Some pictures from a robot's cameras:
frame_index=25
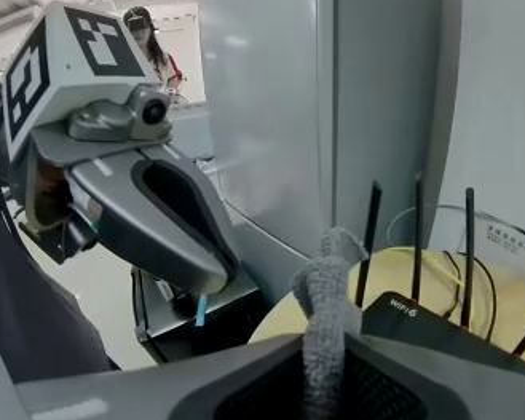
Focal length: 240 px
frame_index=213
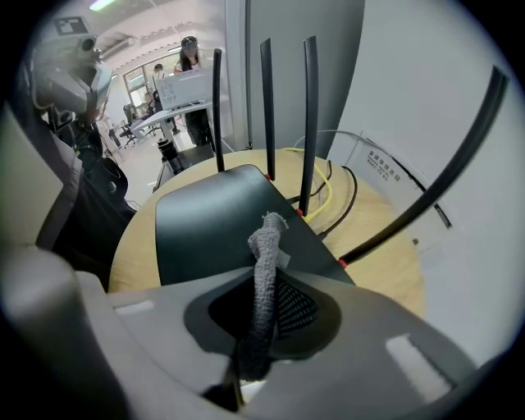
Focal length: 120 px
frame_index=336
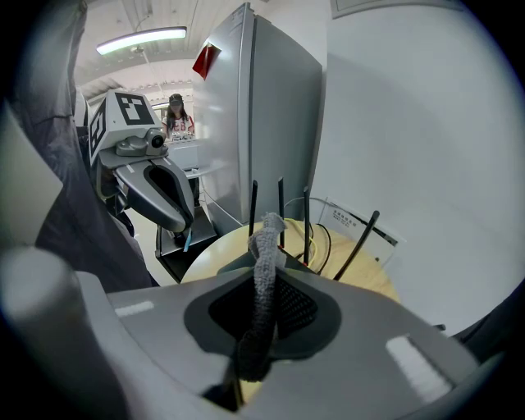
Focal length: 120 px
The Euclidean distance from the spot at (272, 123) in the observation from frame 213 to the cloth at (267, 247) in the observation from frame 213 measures 15.2 cm.
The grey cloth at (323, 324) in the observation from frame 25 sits 8.6 cm from the camera.
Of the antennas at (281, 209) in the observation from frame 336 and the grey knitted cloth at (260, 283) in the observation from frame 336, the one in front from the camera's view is the grey knitted cloth.
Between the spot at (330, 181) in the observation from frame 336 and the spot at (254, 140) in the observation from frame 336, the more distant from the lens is the spot at (330, 181) in the observation from frame 336.
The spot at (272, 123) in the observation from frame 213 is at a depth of 14.6 cm.
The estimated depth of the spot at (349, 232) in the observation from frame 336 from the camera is 41.2 cm.
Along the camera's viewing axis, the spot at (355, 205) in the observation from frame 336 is 38.3 cm out.
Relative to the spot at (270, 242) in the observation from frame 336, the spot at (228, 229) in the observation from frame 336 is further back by 56.6 cm.
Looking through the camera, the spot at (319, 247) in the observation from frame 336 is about 37.9 cm away.
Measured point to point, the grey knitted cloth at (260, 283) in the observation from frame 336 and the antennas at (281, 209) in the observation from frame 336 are 22.2 cm apart.
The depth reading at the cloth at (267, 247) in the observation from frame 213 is 9.8 cm.
